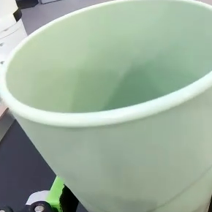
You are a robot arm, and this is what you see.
**Question:** depth of point (174,199)
Options: 11 inches | 5 inches | 3 inches | 7 inches
**Answer:** 3 inches

**Question:** Please report the distance between the lens and the cup near (132,128).
Options: 4 inches | 1 inch | 2 inches | 8 inches
**Answer:** 2 inches

**Question:** what is distance between point (95,73) and the cup near (132,128)
Measure in inches. Round it.
**Answer:** 3 inches

